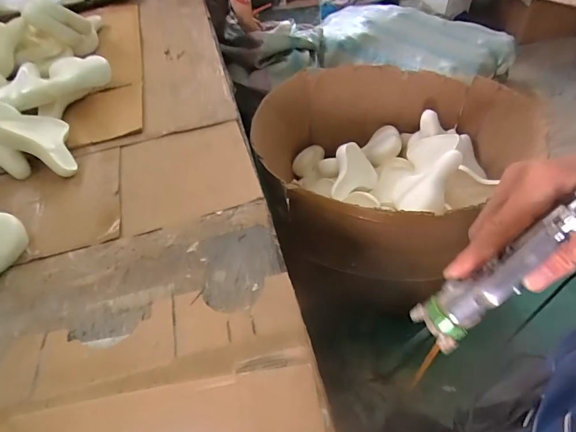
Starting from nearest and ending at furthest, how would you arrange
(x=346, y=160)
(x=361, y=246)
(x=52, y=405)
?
1. (x=52, y=405)
2. (x=361, y=246)
3. (x=346, y=160)

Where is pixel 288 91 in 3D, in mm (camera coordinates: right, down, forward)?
(3, -494, 1499)

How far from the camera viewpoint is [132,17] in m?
1.82

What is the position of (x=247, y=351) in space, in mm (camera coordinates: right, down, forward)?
(-69, 234, 656)

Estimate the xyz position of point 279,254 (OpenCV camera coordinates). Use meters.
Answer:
(-0.019, 0.087, 0.844)

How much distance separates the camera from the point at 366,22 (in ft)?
7.97

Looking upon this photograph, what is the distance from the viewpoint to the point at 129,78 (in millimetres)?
1441

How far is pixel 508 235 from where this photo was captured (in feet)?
0.82

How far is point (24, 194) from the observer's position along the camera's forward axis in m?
1.07

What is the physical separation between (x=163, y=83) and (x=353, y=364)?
4.214ft

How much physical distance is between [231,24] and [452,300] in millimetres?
2430

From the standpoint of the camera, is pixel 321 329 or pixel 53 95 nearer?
pixel 53 95

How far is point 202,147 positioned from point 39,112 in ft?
1.88

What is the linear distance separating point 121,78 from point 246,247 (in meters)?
0.98

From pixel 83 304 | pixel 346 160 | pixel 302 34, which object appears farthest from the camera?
pixel 302 34

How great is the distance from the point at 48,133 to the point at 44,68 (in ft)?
1.76

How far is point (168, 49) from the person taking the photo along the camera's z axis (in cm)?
160.6

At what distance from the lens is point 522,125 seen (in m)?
1.45

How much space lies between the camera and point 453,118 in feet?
4.89

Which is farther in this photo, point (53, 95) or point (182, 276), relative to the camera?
point (53, 95)

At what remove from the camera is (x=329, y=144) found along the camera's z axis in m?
1.78

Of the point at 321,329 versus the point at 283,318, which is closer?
the point at 283,318

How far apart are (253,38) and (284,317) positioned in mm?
1877
